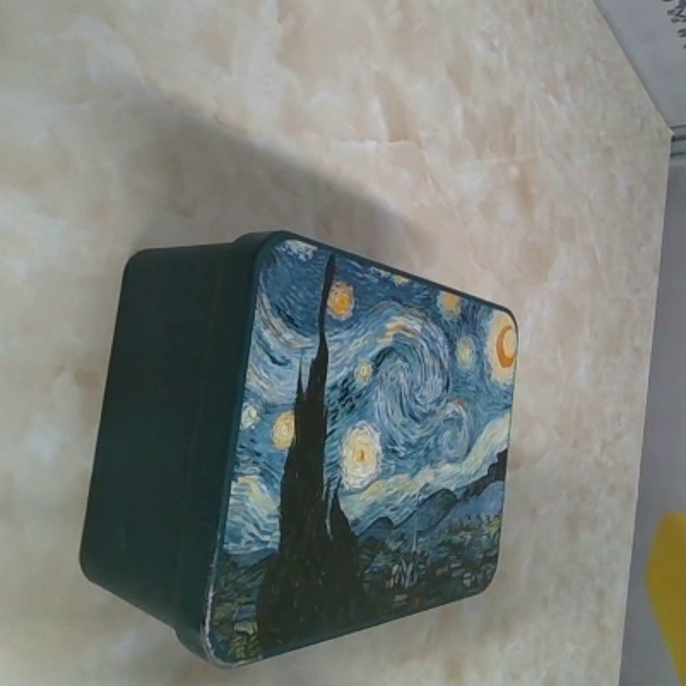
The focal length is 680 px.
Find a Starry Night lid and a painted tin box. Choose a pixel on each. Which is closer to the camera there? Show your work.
Starry Night lid: pixel (363, 507), depth ~ 23.5 cm
Painted tin box: pixel (298, 473), depth ~ 21.1 cm
Compare the depths: 21.1 < 23.5
Closer: painted tin box
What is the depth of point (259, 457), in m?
0.20
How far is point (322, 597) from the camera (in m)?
0.22
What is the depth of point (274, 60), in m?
0.31
